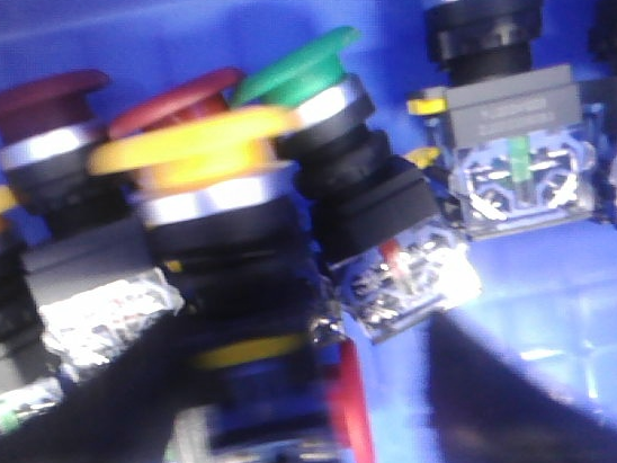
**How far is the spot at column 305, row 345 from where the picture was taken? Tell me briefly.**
Around 0.119 metres.

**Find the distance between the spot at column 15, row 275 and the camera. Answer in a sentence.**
The camera is 0.134 metres from the spot at column 15, row 275.

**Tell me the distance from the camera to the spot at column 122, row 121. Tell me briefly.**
Estimated at 0.124 metres.

